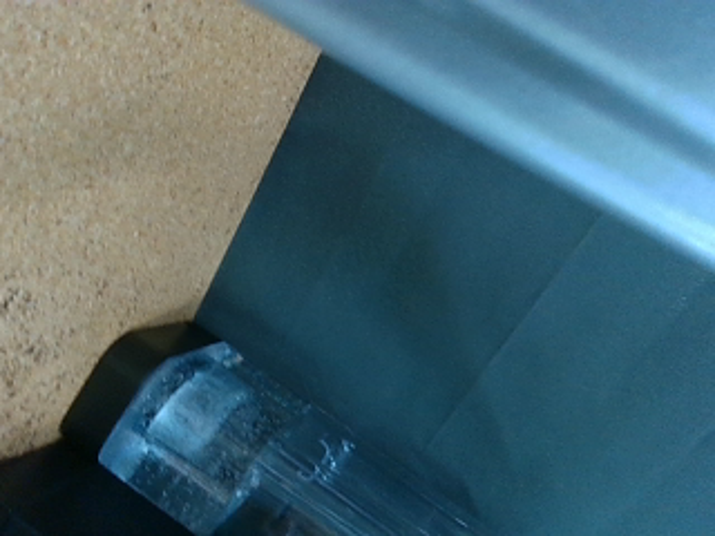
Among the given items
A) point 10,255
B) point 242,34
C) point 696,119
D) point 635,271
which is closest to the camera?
point 696,119

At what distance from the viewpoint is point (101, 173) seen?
0.286 metres

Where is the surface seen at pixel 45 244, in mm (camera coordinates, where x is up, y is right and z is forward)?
(8, -132, 281)

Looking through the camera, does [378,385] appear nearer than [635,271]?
No

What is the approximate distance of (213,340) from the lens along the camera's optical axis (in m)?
0.482

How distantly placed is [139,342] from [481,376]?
0.706 ft

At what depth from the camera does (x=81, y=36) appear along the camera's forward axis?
22.9 centimetres

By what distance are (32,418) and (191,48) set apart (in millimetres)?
216

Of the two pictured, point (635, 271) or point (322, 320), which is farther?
point (322, 320)

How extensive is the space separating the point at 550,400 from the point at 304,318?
0.174 metres

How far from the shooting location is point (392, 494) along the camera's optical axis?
1.573ft

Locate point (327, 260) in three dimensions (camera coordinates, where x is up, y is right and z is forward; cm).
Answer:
(0.3, -2.8, 46.1)

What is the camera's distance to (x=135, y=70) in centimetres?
26.6

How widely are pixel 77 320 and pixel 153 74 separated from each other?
13.7 cm

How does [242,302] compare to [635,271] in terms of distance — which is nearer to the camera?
[635,271]

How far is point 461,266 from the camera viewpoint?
16.86 inches

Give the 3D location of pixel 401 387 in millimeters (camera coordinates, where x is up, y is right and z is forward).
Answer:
(-85, 23, 473)

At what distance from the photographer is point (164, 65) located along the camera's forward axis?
0.921 feet

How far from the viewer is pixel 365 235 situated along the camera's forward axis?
0.446 metres

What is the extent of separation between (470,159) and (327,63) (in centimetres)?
10.6

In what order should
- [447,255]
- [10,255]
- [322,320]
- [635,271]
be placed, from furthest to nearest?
[322,320]
[447,255]
[635,271]
[10,255]

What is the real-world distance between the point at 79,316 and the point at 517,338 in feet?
0.832

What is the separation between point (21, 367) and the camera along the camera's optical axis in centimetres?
32.4
